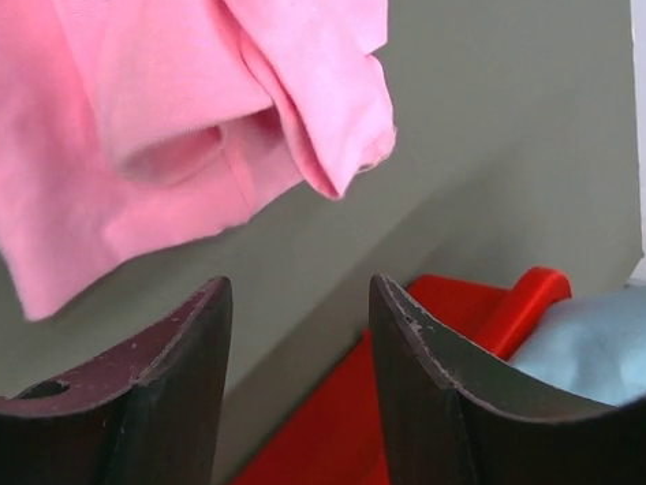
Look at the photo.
Operator: Between the point at column 10, row 33 and the point at column 258, row 379, what's closest to the camera?
Robot: point at column 10, row 33
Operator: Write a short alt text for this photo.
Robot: A gripper's two dark fingers reach over a grey surface with crumpled pink fabric and a red object holding something pale blue.
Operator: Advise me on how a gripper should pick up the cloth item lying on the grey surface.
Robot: Pinch a raised fold gently between the fingers and lift slowly so that the fabric doesn't slip or snag.
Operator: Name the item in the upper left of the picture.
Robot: A crumpled piece of pink fabric
Operator: Can you tell if the point at column 473, row 409 is closer to the camera than the point at column 327, row 148? (Y/N)
Robot: Y
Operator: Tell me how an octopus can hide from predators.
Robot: An octopus can change the colour and texture of its skin to blend in with its surroundings.
